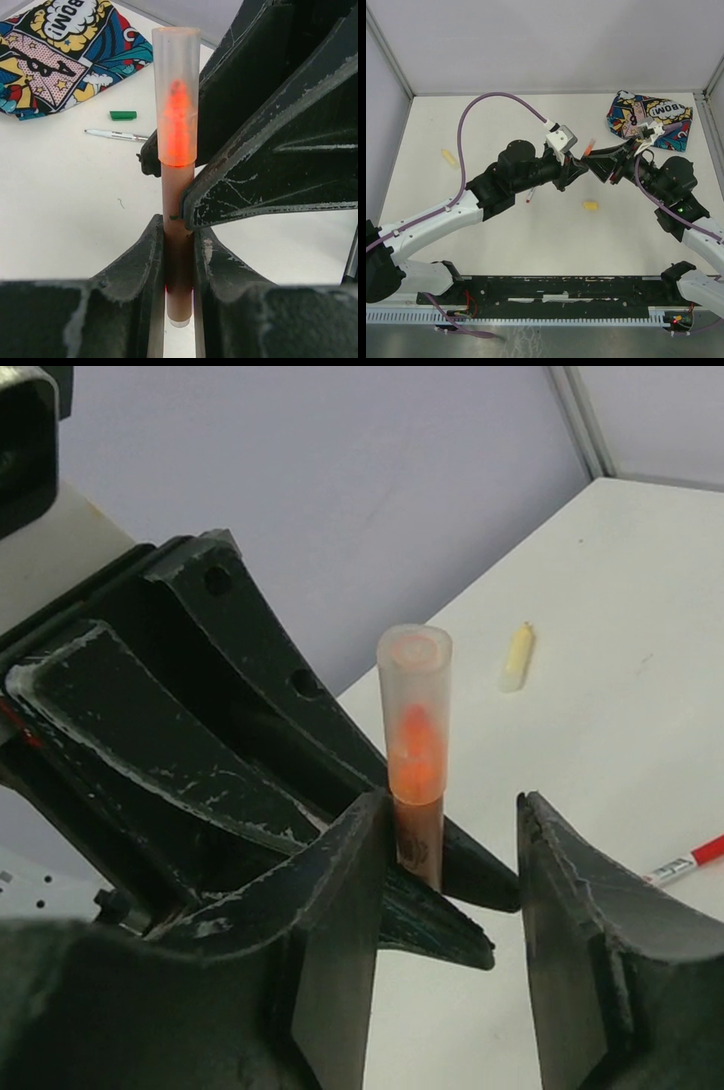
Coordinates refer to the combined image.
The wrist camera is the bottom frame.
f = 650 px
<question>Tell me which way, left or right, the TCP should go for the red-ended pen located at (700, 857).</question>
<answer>right</answer>
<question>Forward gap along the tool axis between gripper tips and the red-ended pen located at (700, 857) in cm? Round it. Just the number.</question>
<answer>13</answer>
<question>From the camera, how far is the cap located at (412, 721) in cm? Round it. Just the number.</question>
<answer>12</answer>
